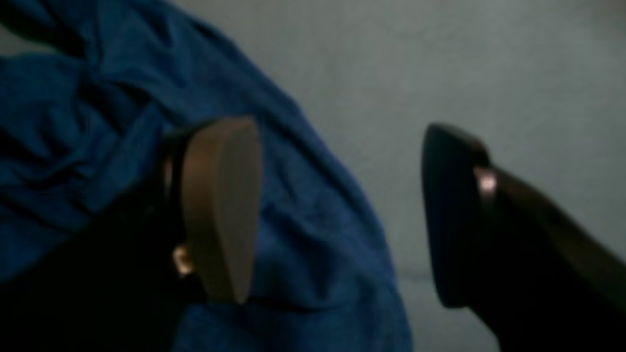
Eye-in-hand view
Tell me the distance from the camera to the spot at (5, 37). 28.9 centimetres.
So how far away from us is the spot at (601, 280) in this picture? 5.8 centimetres.
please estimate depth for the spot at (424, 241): 20.7 centimetres.
